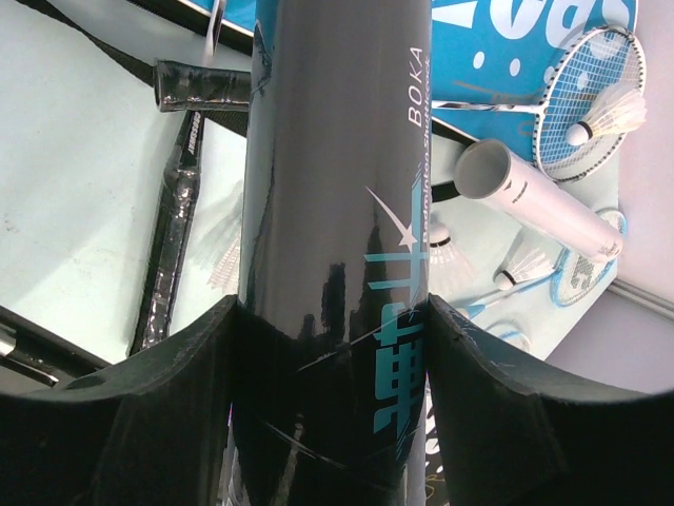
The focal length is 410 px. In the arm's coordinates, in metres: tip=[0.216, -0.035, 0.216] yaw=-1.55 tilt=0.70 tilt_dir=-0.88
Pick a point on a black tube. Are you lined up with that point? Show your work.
Black tube: at (329, 421)
Going straight down, the gripper lands at: (335, 305)
Error right in the image ≈ -0.026 m
Error up in the image ≈ -0.006 m
Image right, in the arm's axes = (cos(yaw), sin(yaw)) = (cos(-1.55), sin(-1.55)) = (0.021, -1.000)
Image up, in the arm's axes = (-sin(yaw), cos(yaw)) = (1.000, 0.021)
Move = error right × image right + error up × image up = -0.026 × (0.021, -1.000) + (-0.006) × (1.000, 0.021) = (-0.007, 0.026) m
Target = tip + move = (0.216, -0.035) + (-0.007, 0.026) = (0.209, -0.009) m
Distance to move = √((-0.007)² + 0.026²) = 0.027 m
Lined up (within 0.02 m)? 0.027 ≥ 0.02, so no
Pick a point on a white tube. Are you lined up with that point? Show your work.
White tube: at (492, 176)
Going straight down, the gripper lands at: (335, 305)
Error right in the image ≈ 0.294 m
Error up in the image ≈ -0.037 m (as if seen from straight overhead; perspective puts the point's pixel above the landing spot)
Image right, in the arm's axes = (cos(yaw), sin(yaw)) = (cos(-1.55), sin(-1.55)) = (0.021, -1.000)
Image up, in the arm's axes = (-sin(yaw), cos(yaw)) = (1.000, 0.021)
Move = error right × image right + error up × image up = 0.294 × (0.021, -1.000) + (-0.037) × (1.000, 0.021) = (-0.031, -0.295) m
Target = tip + move = (0.216, -0.035) + (-0.031, -0.295) = (0.185, -0.330) m
Distance to move = √((-0.031)² + (-0.295)²) = 0.297 m
Lined up (within 0.02 m)? 0.297 ≥ 0.02, so no
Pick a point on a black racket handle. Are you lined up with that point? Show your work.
Black racket handle: at (185, 86)
Going straight down, the gripper lands at: (335, 305)
Error right in the image ≈ 0.002 m
Error up in the image ≈ 0.064 m
Image right, in the arm's axes = (cos(yaw), sin(yaw)) = (cos(-1.55), sin(-1.55)) = (0.021, -1.000)
Image up, in the arm's axes = (-sin(yaw), cos(yaw)) = (1.000, 0.021)
Move = error right × image right + error up × image up = 0.002 × (0.021, -1.000) + 0.064 × (1.000, 0.021) = (0.064, -0.001) m
Target = tip + move = (0.216, -0.035) + (0.064, -0.001) = (0.280, -0.036) m
Distance to move = √(0.064² + (-0.001)²) = 0.064 m
Lined up (within 0.02 m)? 0.064 ≥ 0.02, so no
